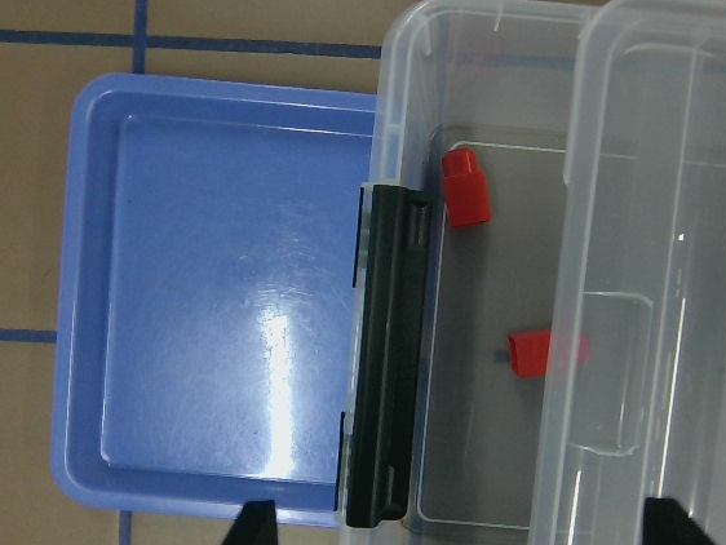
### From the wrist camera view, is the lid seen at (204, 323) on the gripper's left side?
Yes.

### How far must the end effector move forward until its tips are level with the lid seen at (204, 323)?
About 32.0 cm.

